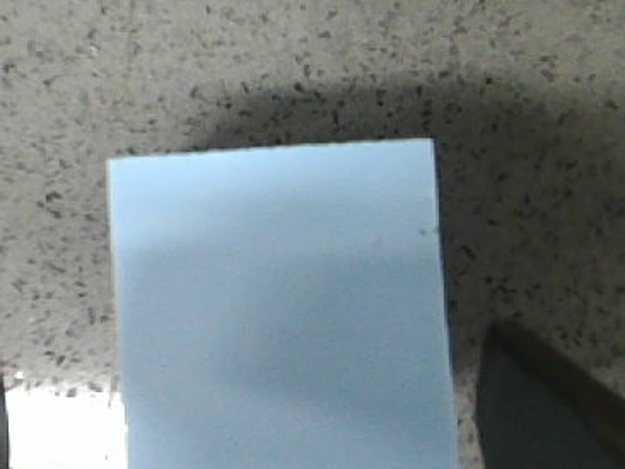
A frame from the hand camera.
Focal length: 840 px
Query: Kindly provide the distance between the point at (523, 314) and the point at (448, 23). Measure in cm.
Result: About 7.4 cm.
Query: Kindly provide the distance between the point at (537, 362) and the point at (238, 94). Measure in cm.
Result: About 12.5 cm.
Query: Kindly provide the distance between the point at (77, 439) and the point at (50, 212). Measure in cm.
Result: About 5.8 cm.
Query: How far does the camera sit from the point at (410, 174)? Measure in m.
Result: Looks like 0.153 m.
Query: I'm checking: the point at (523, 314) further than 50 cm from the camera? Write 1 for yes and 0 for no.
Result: 0
